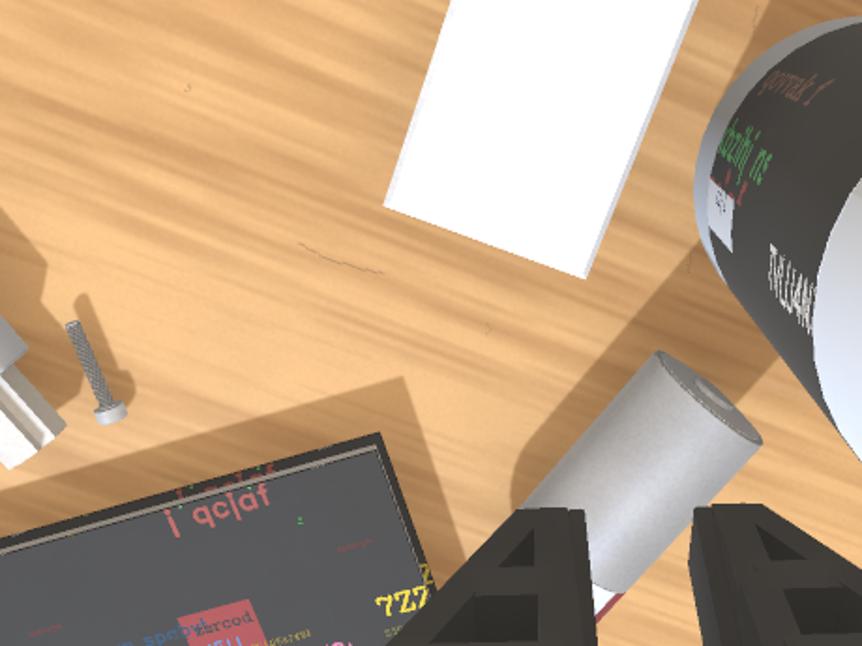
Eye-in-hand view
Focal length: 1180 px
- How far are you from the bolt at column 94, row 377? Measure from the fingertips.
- 6.2 in.
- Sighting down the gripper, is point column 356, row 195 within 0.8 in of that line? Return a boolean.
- False
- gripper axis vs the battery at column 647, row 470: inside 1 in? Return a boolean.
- False
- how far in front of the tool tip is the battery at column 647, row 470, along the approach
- 3.6 in.
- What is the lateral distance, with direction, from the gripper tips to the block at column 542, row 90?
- Left by 0.1 in.
